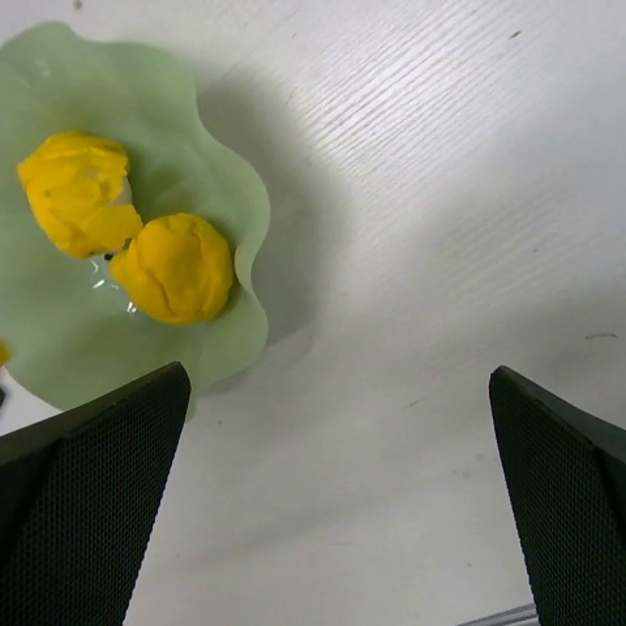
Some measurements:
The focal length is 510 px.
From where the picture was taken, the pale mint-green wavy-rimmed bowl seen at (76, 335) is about 34.1 centimetres away.
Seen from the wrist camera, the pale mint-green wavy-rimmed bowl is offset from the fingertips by 18.5 centimetres left.
